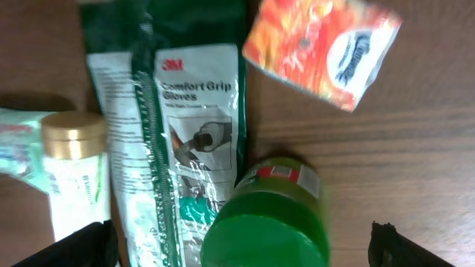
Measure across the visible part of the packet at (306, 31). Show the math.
Real size ≈ 7.5 cm
Endpoints: (259, 10), (379, 66)
Size in the image = sqrt((379 - 259)^2 + (66 - 10)^2) = 132 px
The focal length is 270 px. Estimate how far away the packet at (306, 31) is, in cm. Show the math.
Distance from the camera = focal length * real size / size in the image = 270 * 7.5 / 132 = 15.3 cm
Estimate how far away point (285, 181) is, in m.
0.16
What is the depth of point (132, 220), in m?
0.25
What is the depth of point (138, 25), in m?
0.20
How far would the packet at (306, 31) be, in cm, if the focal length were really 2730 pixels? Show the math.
Distance from the camera = focal length * real size / size in the image = 2730 * 7.5 / 132 = 155.1 cm
